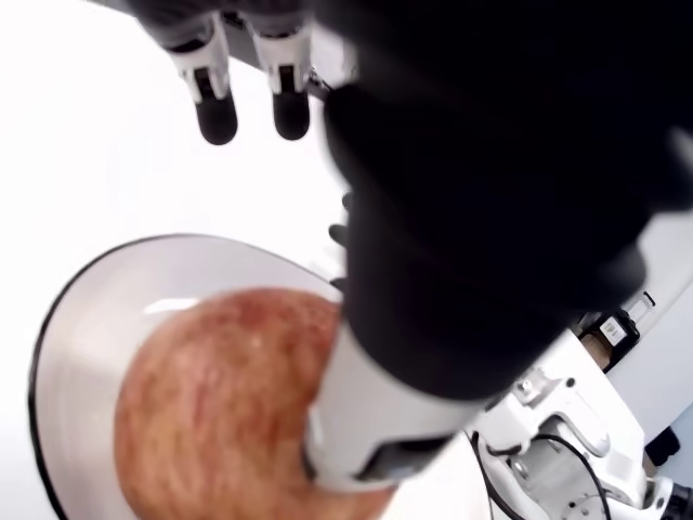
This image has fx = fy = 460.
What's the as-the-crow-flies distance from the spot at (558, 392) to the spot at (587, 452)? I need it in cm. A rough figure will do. The straight-line distance between the spot at (558, 392) and the spot at (587, 452) is 4 centimeters.
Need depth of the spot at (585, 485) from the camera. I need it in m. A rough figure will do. From the viewpoint of this photo, the spot at (585, 485) is 0.18 meters away.
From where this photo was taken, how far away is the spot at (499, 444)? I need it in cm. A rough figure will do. The distance from the camera to the spot at (499, 444) is 19 centimeters.
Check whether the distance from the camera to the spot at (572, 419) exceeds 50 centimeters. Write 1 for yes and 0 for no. 0
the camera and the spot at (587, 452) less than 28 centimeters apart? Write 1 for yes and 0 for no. 1
